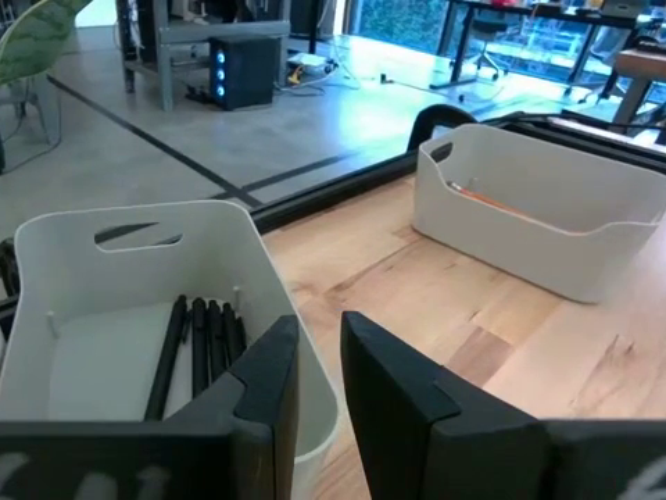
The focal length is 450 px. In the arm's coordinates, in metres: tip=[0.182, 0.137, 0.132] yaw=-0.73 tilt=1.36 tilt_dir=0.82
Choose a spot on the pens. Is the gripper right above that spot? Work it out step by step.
Pens: at (197, 340)
Spot straight below the gripper: below the image
Offset right in the image: about -0.050 m
Offset up in the image: about 0.137 m
Image right, in the arm's axes = (cos(yaw), sin(yaw)) = (cos(-0.73), sin(-0.73)) = (0.745, -0.667)
Image up, in the arm's axes = (-sin(yaw), cos(yaw)) = (0.667, 0.745)
Move = offset right * image right + offset up * image up = -0.050 * (0.745, -0.667) + 0.137 * (0.667, 0.745) = (0.054, 0.135) m
New position = tip + move = (0.182, 0.137) + (0.054, 0.135) = (0.236, 0.272) m
Length of the move = sqrt(0.054^2 + 0.135^2) = 0.145 m
Lined up (within 0.02 m)? 0.145 >= 0.02, so no
